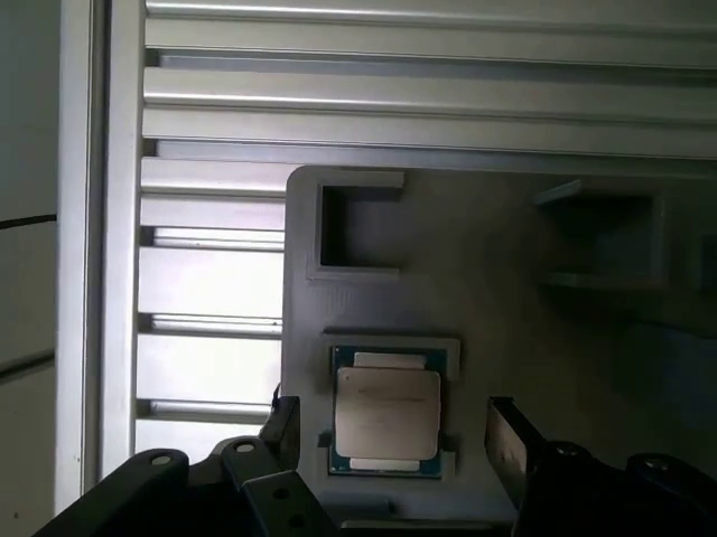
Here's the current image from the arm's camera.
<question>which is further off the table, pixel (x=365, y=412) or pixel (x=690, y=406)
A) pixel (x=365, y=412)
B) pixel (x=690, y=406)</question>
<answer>B</answer>
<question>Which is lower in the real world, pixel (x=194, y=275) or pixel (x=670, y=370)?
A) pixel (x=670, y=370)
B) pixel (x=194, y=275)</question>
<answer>B</answer>
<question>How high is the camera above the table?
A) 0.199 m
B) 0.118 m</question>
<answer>A</answer>
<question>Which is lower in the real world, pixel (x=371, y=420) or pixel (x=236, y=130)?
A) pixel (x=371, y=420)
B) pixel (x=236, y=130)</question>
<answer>B</answer>
